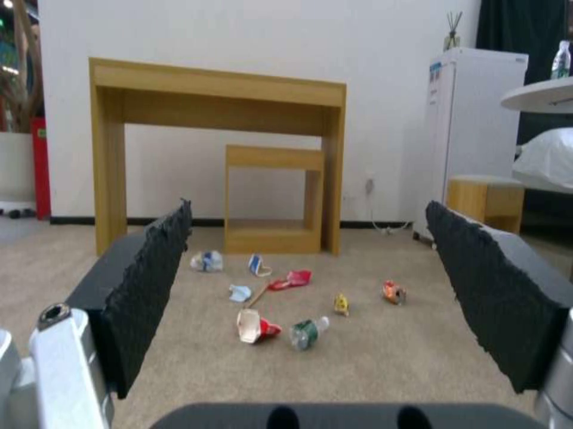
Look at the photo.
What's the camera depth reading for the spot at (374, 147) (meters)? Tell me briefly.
2.40 m.
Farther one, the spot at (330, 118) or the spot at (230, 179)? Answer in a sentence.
The spot at (230, 179) is the more distant one.
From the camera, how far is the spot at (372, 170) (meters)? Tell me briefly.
2.41 m.
